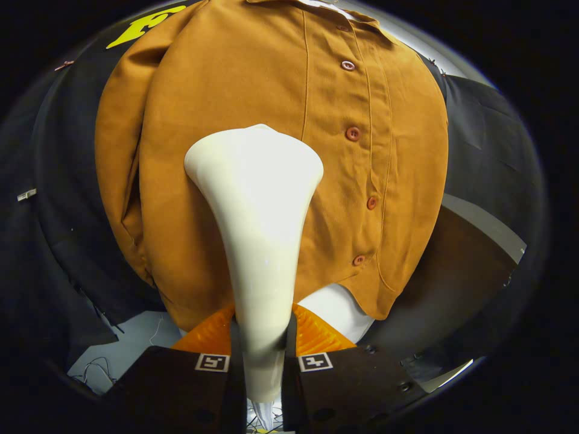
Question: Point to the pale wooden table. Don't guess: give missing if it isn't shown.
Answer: missing

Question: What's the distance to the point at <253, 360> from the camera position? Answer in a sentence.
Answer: From where the picture was taken, the point at <253, 360> is about 95 millimeters away.

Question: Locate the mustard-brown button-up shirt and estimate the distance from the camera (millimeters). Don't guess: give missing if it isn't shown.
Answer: <248, 78>, 122 millimeters

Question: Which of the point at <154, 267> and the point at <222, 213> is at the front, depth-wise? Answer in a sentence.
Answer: Comparing how far the point at <154, 267> and the point at <222, 213> are from the camera, the nearer is the point at <222, 213>.

